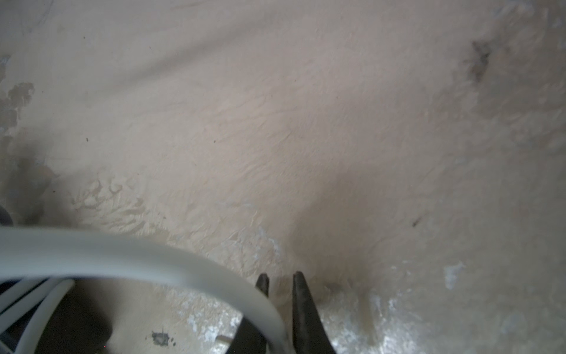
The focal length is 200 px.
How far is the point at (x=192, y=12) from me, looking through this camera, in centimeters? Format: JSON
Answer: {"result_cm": 14.7}
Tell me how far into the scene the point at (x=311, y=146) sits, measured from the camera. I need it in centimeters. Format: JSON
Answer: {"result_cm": 11.7}
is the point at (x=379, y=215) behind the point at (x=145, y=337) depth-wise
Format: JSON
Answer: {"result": false}
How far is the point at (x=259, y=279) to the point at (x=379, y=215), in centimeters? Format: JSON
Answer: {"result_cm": 6.8}
